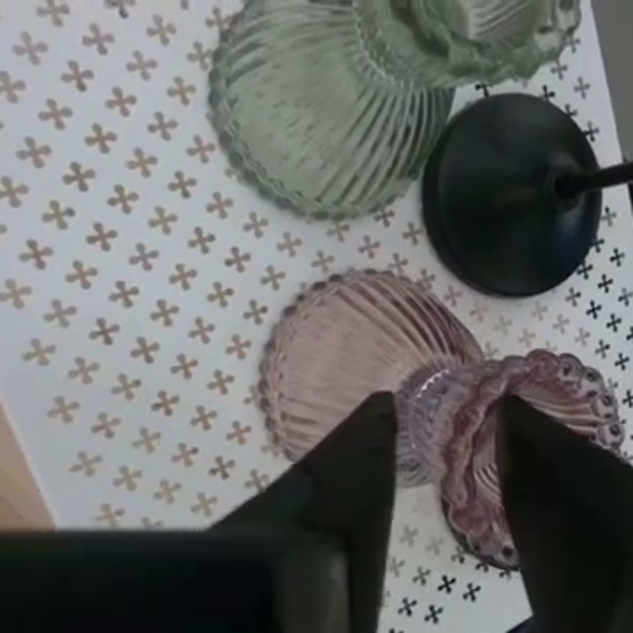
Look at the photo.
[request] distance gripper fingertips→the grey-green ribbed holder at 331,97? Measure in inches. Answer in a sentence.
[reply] The separation between the fingertips and the grey-green ribbed holder at 331,97 measures 4.0 in.
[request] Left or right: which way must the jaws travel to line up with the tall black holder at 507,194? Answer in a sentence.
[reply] The tall black holder at 507,194 is positioned to the gripper's right.
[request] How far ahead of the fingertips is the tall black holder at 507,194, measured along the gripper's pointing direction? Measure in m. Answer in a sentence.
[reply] To be level with the tall black holder at 507,194, the gripper must still advance 0.088 m.
